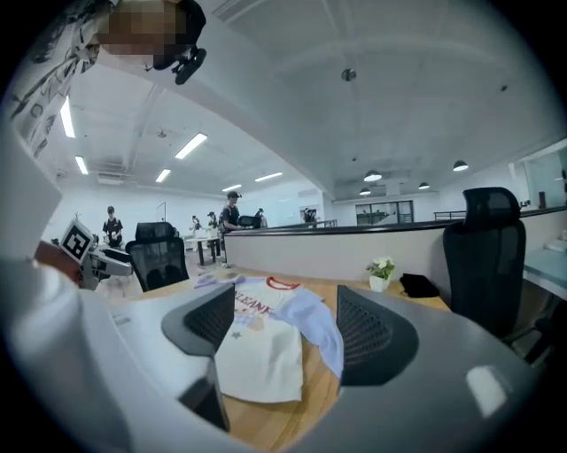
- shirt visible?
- yes
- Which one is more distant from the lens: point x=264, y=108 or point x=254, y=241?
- point x=264, y=108
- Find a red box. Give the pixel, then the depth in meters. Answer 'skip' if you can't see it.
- skip
